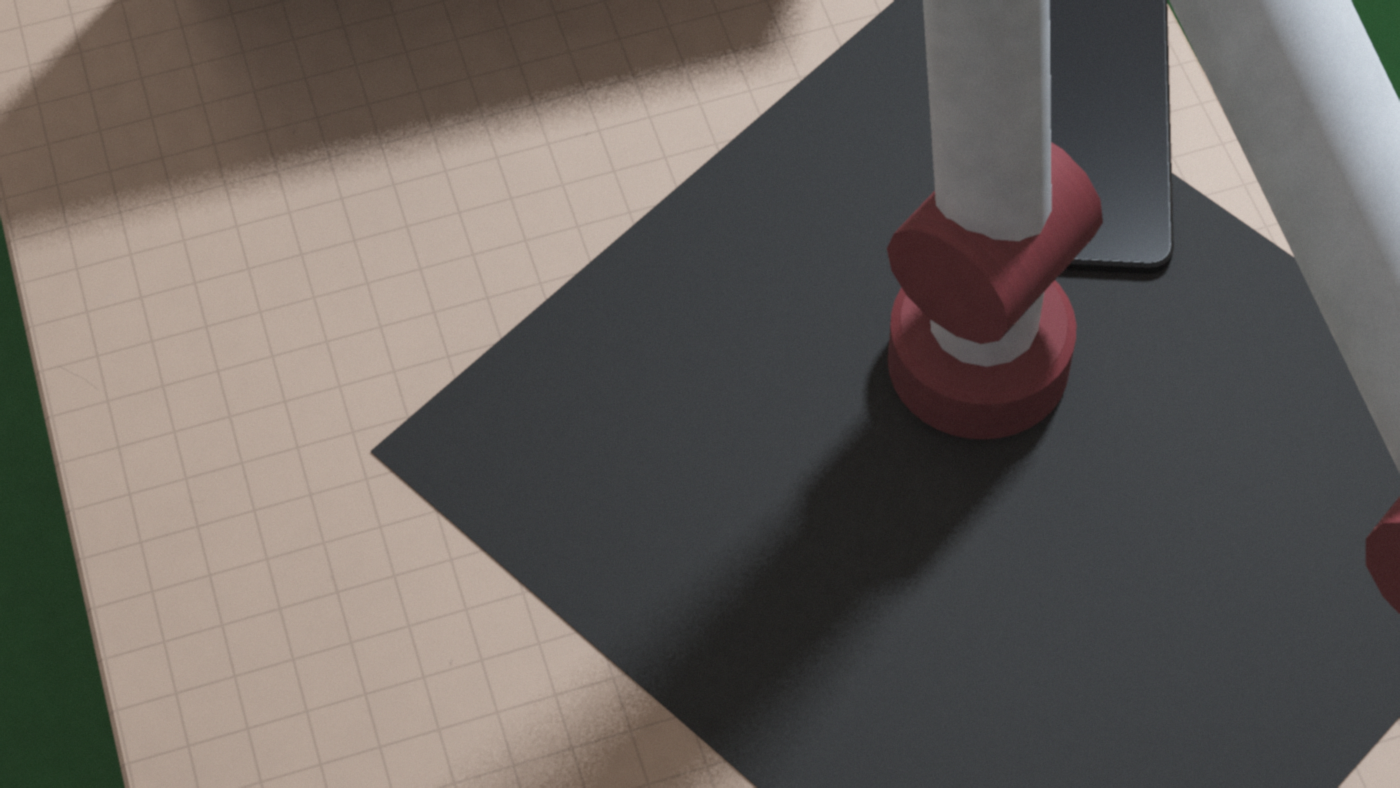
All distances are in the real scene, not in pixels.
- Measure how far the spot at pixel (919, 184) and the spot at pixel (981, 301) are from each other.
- 6.4 inches
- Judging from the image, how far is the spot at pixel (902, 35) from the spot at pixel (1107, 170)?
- 4.7 inches
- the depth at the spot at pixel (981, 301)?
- 39.1 inches
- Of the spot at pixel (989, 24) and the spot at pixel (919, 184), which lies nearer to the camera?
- the spot at pixel (989, 24)
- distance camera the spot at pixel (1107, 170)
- 44.8 inches
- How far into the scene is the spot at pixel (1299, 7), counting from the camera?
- 28.2 inches
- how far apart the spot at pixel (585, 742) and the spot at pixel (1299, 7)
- 17.1 inches
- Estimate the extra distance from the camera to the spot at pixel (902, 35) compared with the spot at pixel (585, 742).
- 7.0 inches
